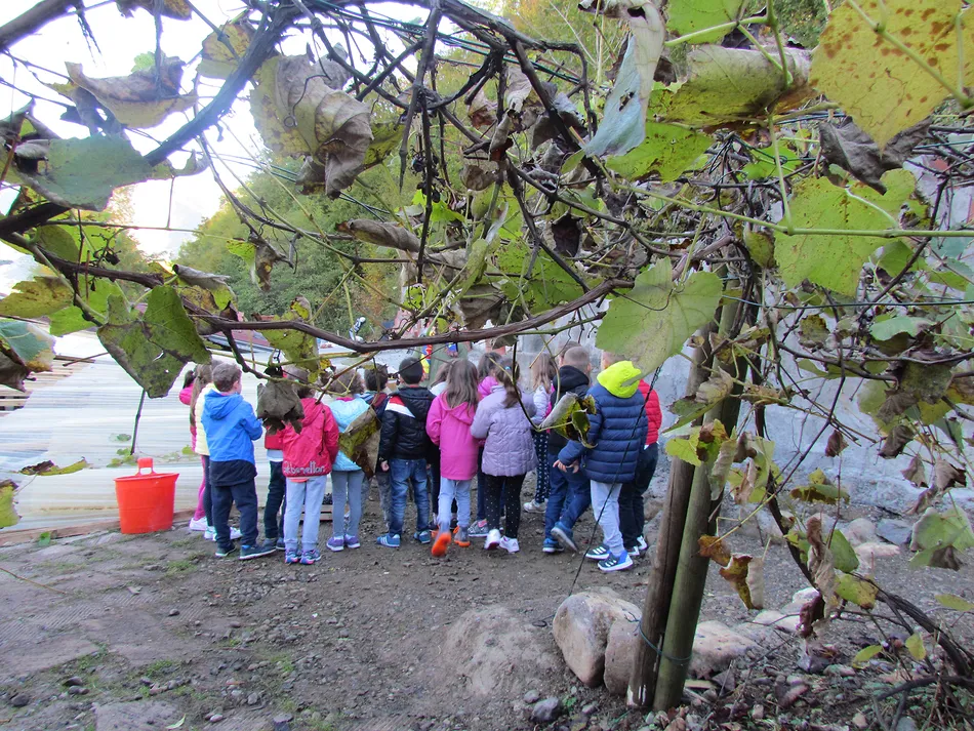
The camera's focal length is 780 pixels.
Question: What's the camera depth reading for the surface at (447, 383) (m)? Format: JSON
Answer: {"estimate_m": 4.9}

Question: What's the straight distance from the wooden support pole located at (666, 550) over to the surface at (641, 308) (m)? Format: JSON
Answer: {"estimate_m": 1.3}

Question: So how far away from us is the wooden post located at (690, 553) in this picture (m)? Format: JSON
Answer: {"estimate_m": 2.5}

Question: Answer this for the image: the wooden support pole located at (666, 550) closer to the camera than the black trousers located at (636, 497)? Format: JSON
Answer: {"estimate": true}

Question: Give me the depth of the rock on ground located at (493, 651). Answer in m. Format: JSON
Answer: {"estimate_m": 3.4}

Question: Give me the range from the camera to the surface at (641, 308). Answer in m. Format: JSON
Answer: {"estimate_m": 1.6}

